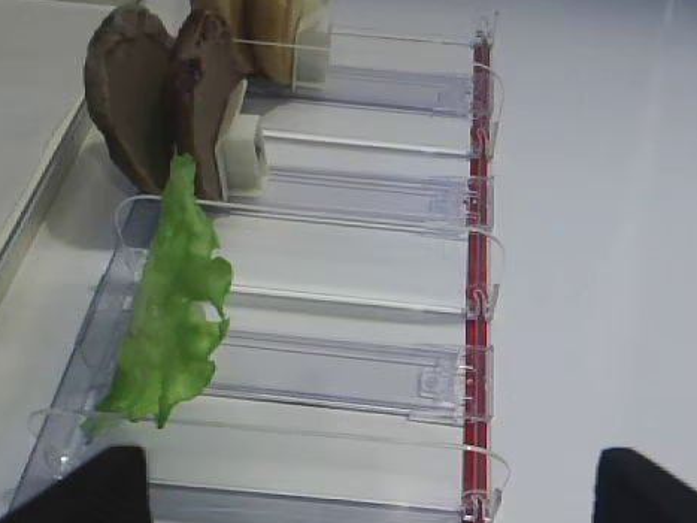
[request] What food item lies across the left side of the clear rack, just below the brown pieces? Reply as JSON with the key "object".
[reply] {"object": "lettuce"}
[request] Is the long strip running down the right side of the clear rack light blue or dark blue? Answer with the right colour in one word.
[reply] Red
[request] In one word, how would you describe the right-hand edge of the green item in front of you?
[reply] Wavy
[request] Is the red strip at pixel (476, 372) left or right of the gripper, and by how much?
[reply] Probably 4.8 centimetres right.
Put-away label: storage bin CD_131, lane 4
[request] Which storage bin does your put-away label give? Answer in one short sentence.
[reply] The label gives storage bin CD_131.
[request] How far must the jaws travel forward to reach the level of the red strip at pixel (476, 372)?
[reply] Roughly 20.5 centimetres.
